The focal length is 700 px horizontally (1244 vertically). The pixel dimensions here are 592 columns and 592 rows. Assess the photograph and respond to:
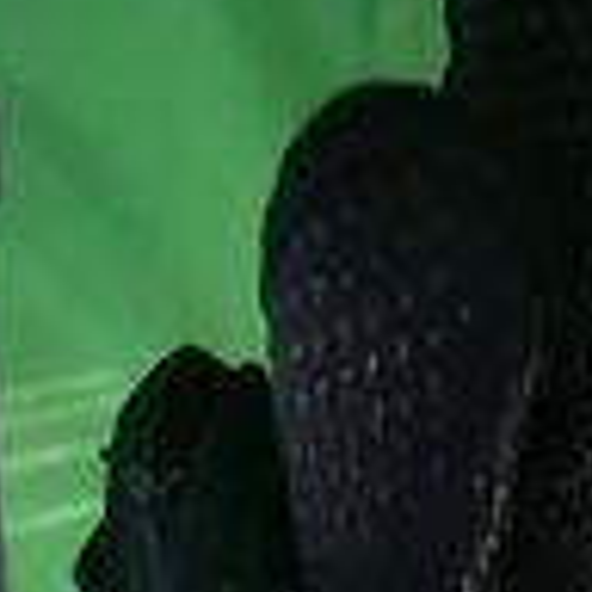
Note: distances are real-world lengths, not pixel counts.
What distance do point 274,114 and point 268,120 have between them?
0.013m

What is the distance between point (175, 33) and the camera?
116.8 centimetres

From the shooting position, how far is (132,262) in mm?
1170

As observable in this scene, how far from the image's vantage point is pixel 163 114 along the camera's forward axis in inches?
46.01

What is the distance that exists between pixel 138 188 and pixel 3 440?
30.0 cm

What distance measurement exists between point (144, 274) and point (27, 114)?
205mm

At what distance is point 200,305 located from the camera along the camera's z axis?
119.4 cm

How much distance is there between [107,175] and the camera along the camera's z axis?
115.8 centimetres

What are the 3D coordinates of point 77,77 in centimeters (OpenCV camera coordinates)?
(-31.8, -17.9, 114.6)

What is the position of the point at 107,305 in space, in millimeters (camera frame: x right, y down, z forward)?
(-286, 13, 1168)

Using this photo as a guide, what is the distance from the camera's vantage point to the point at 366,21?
4.134 feet

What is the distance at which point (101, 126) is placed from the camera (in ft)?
3.787

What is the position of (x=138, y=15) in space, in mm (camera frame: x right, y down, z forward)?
(-230, -236, 1156)

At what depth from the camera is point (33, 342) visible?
3.785 feet

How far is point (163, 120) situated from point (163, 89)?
26mm

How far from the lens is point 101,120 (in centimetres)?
115.4
